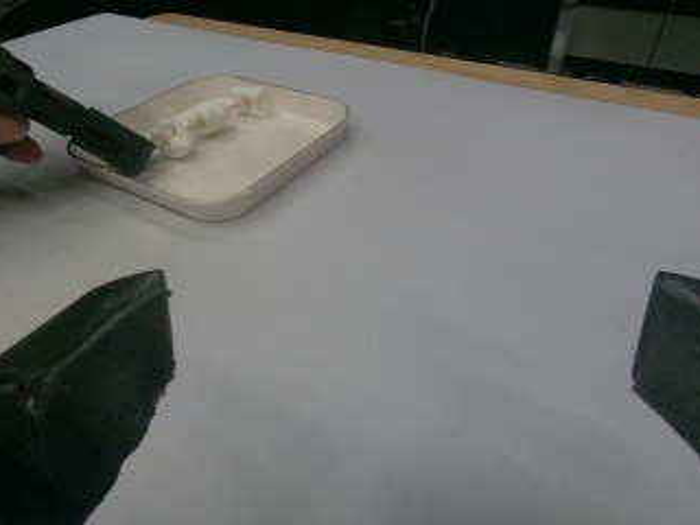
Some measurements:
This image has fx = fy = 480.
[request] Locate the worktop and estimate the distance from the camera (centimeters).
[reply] (504, 197), 28.2cm
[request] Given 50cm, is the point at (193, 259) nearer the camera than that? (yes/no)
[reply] Yes
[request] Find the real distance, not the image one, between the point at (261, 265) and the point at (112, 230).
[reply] 9.4cm
